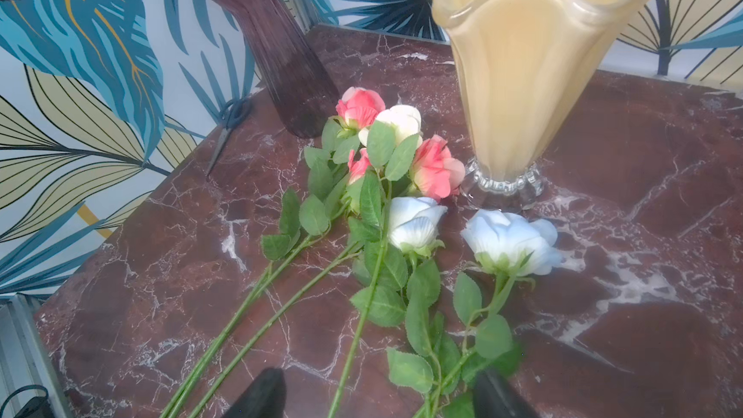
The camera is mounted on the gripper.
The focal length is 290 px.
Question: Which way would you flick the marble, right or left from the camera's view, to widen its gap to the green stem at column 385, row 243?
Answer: right

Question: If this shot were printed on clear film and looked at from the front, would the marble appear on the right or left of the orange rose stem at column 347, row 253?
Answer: right

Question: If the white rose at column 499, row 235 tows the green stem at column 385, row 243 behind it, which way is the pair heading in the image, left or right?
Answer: right

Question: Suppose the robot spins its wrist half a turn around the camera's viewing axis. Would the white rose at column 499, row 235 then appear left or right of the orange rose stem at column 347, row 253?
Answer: left

